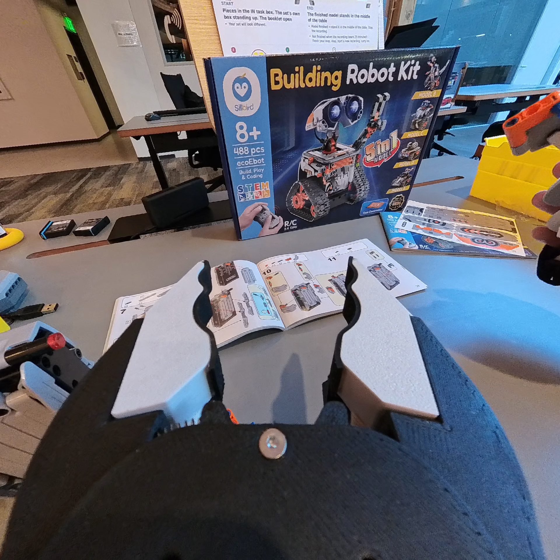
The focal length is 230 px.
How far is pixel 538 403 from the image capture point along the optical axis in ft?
0.601

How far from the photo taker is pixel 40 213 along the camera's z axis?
2379mm

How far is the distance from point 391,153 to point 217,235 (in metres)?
0.311

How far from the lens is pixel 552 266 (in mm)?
206

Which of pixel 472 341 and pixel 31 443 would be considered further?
pixel 472 341

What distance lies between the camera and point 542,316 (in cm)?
24.6

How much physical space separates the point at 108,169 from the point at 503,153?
4.619 m

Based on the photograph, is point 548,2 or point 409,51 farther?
point 548,2

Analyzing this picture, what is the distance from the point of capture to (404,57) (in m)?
0.290

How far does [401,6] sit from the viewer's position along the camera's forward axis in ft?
7.186

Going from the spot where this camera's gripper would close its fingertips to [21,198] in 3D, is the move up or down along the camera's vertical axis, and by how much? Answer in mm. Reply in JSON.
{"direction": "up", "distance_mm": 945}

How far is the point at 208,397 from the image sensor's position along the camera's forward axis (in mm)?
74

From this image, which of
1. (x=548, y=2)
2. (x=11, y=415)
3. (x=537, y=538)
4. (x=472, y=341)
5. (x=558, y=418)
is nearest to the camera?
(x=537, y=538)

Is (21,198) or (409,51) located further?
(21,198)

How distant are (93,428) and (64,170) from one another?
5181 millimetres

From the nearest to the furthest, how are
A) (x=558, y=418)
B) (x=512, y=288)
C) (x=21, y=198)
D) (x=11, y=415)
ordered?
1. (x=11, y=415)
2. (x=558, y=418)
3. (x=512, y=288)
4. (x=21, y=198)

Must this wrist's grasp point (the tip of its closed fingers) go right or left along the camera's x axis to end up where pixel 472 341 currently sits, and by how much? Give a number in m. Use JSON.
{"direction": "right", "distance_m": 0.188}

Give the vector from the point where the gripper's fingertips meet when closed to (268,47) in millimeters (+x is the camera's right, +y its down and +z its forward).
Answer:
(-17, -333, 198)

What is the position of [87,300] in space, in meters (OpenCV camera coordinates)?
(-0.245, 0.026, 0.300)

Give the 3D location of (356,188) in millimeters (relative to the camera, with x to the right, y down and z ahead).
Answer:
(127, -152, 390)

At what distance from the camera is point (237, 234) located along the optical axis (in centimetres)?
38.6

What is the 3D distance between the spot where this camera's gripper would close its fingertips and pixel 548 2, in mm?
7260

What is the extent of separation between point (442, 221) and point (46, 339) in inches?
19.95

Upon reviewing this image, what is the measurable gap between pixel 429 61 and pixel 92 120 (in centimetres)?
680.2

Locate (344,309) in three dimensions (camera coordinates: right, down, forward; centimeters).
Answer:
(3.1, 1.4, 11.1)

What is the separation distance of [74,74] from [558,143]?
7328mm

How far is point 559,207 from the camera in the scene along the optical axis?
18.8 cm
